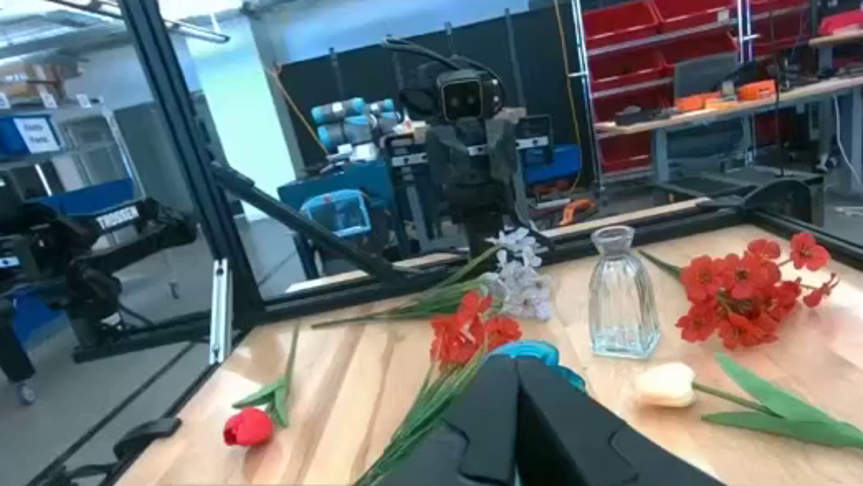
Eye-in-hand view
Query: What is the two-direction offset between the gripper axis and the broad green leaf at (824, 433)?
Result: 209 millimetres right / 146 millimetres down
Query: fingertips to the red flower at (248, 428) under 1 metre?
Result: yes
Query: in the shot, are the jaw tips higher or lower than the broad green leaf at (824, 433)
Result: higher
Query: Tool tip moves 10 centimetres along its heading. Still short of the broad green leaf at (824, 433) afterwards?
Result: yes
